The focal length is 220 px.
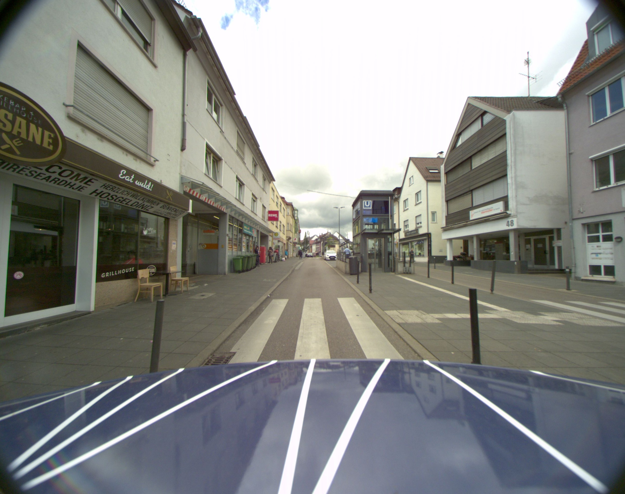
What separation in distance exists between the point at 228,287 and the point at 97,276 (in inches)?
176

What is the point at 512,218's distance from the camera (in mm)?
13944

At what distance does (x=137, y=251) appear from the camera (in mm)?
7106

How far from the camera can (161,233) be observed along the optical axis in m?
7.12

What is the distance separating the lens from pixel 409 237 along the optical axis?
29031 millimetres

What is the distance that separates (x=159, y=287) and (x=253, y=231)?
34.1 feet

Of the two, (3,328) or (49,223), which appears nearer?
(3,328)

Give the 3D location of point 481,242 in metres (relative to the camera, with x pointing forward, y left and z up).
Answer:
(20.23, -15.44, 0.67)

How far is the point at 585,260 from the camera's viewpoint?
10292mm

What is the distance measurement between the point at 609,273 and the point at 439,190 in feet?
52.9

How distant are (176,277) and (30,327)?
3763 millimetres

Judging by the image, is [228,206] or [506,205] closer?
[228,206]

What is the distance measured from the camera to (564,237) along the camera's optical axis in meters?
13.5

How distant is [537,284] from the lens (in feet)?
34.6

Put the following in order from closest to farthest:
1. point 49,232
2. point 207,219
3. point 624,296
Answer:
point 49,232
point 624,296
point 207,219

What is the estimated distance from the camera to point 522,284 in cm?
1055

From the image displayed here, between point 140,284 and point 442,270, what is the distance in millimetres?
18519

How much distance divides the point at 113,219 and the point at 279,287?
6.12 meters

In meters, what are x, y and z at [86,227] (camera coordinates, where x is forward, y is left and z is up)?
(4.67, 4.84, 0.47)

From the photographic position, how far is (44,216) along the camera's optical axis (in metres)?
6.77

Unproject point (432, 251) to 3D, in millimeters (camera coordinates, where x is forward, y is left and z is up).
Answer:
(24021, -12960, -255)

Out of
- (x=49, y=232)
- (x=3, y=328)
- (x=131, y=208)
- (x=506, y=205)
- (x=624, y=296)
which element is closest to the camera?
(x=3, y=328)

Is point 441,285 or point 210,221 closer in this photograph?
point 441,285
